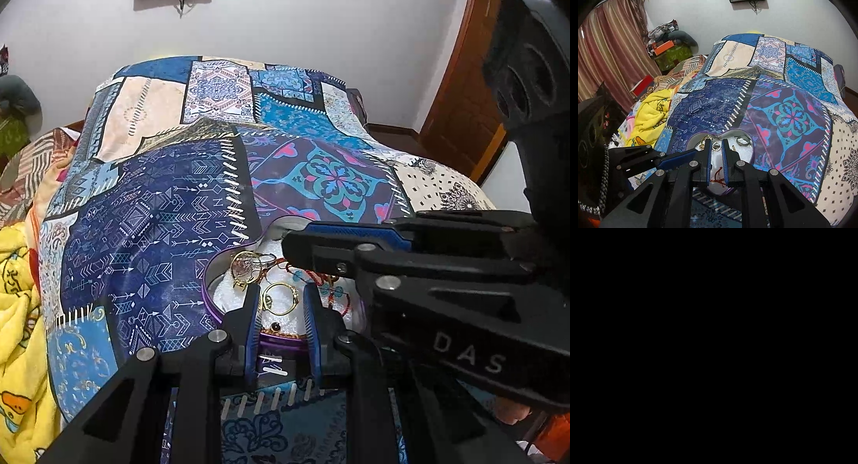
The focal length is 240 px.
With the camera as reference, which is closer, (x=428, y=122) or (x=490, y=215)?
(x=490, y=215)

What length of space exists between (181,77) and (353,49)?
1310mm

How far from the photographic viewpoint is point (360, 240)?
0.310 feet

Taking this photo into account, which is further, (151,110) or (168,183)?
(151,110)

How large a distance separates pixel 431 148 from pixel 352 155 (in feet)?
6.591

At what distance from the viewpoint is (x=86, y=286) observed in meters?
0.147

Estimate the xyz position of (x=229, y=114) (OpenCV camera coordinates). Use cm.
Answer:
(-12.4, -26.1, 48.2)

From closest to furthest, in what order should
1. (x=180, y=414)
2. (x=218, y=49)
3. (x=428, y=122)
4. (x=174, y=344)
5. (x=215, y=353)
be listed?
1. (x=180, y=414)
2. (x=215, y=353)
3. (x=174, y=344)
4. (x=218, y=49)
5. (x=428, y=122)

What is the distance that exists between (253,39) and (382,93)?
1.098m

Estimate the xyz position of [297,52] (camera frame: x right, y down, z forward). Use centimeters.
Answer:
(7.5, -109.1, 116.3)

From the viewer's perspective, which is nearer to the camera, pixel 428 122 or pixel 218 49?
pixel 218 49

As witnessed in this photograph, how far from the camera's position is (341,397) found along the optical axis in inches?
4.72

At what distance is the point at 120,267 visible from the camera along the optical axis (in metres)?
0.154

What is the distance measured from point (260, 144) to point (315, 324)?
0.224 m

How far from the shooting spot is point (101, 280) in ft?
0.483

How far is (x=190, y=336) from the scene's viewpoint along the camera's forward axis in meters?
0.135

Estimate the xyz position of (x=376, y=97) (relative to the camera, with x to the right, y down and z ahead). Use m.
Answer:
(0.720, -1.062, 1.581)

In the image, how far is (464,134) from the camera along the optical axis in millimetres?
1382

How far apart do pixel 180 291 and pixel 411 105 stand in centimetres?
231.1

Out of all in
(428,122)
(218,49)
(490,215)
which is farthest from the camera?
(428,122)

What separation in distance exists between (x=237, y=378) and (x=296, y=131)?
0.530 m

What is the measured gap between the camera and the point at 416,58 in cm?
132.7

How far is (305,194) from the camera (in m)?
0.238
